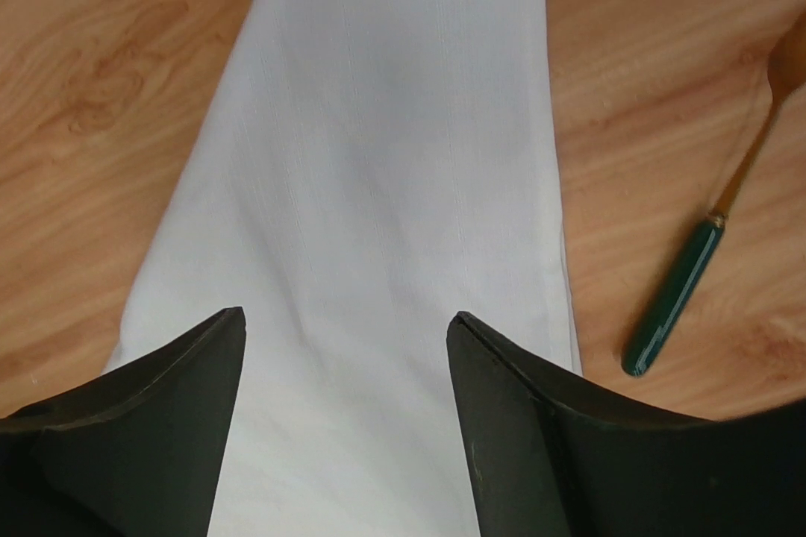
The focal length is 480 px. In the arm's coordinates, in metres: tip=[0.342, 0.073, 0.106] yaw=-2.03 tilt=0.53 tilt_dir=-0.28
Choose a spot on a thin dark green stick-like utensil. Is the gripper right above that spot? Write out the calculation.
Thin dark green stick-like utensil: pixel (801, 53)
Spot straight below the gripper: (365, 237)
Error right in the picture ≈ 0.168 m
Error up in the picture ≈ 0.080 m
Picture right, in the arm's axes = (cos(yaw), sin(yaw)) = (cos(-2.03), sin(-2.03)) = (-0.443, -0.896)
Picture up, in the arm's axes = (-sin(yaw), cos(yaw)) = (0.896, -0.443)
Move = error right × picture right + error up × picture up = 0.168 × (-0.443, -0.896) + 0.080 × (0.896, -0.443) = (-0.003, -0.186) m
Goal = tip + move = (0.342, 0.073) + (-0.003, -0.186) = (0.339, -0.113) m
Distance to move = √((-0.003)² + (-0.186)²) = 0.186 m
Lined up (within 0.02 m)? 0.186 ≥ 0.02, so no
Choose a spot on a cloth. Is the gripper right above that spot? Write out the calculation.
Cloth: pixel (363, 217)
Spot straight below the gripper: (365, 237)
Error right in the picture ≈ 0.000 m
Error up in the picture ≈ 0.010 m
Picture right, in the arm's axes = (cos(yaw), sin(yaw)) = (cos(-2.03), sin(-2.03)) = (-0.443, -0.896)
Picture up, in the arm's axes = (-sin(yaw), cos(yaw)) = (0.896, -0.443)
Move = error right × picture right + error up × picture up = 0.000 × (-0.443, -0.896) + 0.010 × (0.896, -0.443) = (0.009, -0.004) m
Goal = tip + move = (0.342, 0.073) + (0.009, -0.004) = (0.351, 0.069) m
Distance to move = √(0.009² + (-0.004)²) = 0.010 m
Lined up (within 0.02 m)? 0.010 < 0.02, so yes
